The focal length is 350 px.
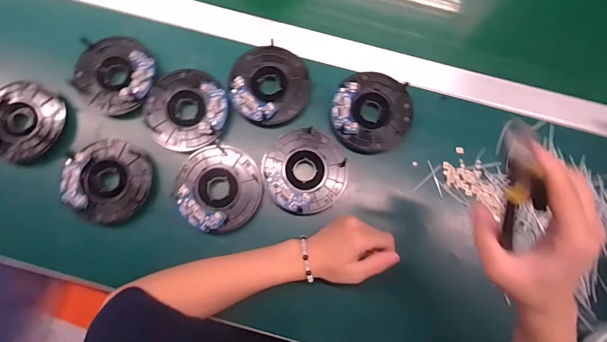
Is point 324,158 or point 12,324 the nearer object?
point 324,158

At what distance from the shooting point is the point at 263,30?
50.4cm

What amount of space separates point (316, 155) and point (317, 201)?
0.057m

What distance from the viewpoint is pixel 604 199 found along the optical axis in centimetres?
44.6

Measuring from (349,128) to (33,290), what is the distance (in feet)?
2.699

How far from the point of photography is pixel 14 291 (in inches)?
29.35

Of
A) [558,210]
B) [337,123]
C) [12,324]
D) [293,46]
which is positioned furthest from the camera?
[12,324]

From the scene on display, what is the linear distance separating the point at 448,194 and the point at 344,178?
13.6 cm

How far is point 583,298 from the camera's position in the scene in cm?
42.6

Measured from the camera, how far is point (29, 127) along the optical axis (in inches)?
16.99

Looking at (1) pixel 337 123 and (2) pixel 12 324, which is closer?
(1) pixel 337 123

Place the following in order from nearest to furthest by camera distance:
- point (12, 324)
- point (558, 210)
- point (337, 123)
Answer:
point (558, 210)
point (337, 123)
point (12, 324)

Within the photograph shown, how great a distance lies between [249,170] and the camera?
423 millimetres

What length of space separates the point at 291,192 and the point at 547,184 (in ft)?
0.831

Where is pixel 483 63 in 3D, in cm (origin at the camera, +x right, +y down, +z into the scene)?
(48.1, -28.8, 92.7)

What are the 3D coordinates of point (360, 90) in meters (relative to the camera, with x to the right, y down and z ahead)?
(0.074, -0.103, 0.443)

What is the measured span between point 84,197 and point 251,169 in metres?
0.198

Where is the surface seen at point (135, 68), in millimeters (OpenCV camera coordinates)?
(-210, -128, 431)

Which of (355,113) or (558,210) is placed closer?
(558,210)

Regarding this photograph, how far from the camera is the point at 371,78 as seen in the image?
44.4cm

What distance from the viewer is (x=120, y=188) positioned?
0.419 m

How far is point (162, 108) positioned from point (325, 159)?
0.697 ft

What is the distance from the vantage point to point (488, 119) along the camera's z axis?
1.458 ft
